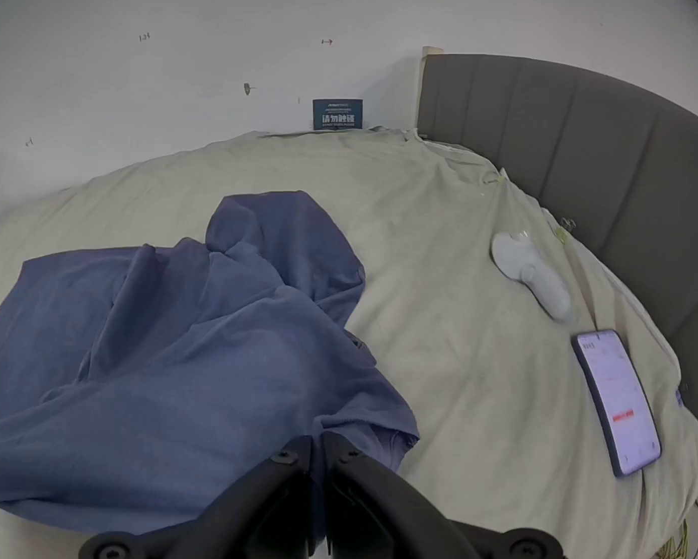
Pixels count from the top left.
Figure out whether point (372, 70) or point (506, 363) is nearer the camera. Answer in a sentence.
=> Of point (506, 363) and point (372, 70), the one in front from the camera's view is point (506, 363).
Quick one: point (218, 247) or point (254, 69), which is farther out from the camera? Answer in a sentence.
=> When point (254, 69) and point (218, 247) are compared by camera distance, the farther is point (254, 69).
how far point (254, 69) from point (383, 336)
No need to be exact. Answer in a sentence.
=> distance from point (254, 69) to point (383, 336) is roughly 98 cm
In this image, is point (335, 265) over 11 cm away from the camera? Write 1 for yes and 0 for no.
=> 1
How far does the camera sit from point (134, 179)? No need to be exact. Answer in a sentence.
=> Point (134, 179) has a depth from the camera of 60 cm.
